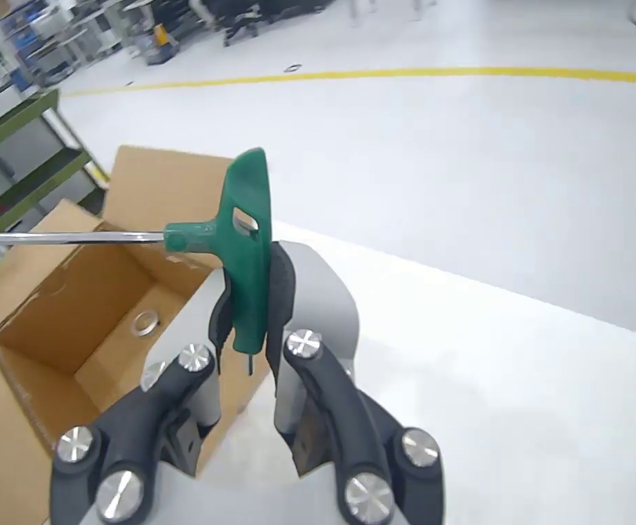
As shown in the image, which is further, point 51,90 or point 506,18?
point 506,18

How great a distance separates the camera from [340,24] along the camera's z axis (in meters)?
3.243

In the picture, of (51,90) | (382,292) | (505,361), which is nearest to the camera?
(505,361)

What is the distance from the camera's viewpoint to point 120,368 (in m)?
0.470

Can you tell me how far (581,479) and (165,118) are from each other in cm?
334.6

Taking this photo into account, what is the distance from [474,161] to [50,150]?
2223 millimetres

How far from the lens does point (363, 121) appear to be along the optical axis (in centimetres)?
200.4

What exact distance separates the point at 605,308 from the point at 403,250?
62.3cm

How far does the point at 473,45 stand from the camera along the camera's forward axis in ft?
7.546

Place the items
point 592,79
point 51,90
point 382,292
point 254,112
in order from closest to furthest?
point 382,292, point 51,90, point 592,79, point 254,112

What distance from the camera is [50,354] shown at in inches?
17.13

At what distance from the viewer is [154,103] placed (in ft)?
10.303

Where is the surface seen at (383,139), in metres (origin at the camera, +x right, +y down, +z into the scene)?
(0.338, -0.651, 1.839)

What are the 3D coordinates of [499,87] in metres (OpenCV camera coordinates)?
(0.973, -0.940, 1.902)

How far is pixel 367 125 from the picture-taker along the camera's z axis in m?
1.974

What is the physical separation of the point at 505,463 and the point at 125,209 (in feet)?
1.759

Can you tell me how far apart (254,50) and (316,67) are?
3.753 ft

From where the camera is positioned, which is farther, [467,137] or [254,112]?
[254,112]

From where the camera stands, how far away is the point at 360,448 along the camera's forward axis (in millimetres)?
69

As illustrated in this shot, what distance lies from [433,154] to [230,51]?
10.095 ft

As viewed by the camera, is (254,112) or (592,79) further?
(254,112)

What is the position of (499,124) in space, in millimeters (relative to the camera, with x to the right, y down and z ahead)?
(857, -656, 1697)

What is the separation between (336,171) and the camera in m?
1.762
